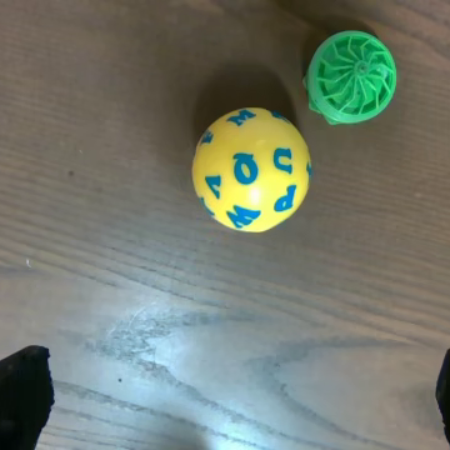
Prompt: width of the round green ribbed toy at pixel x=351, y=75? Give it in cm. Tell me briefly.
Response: The round green ribbed toy at pixel x=351, y=75 measures 5.1 cm across.

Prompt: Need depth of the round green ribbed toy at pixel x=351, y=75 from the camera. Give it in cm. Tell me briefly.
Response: The round green ribbed toy at pixel x=351, y=75 appears at a camera distance of 22.7 cm.

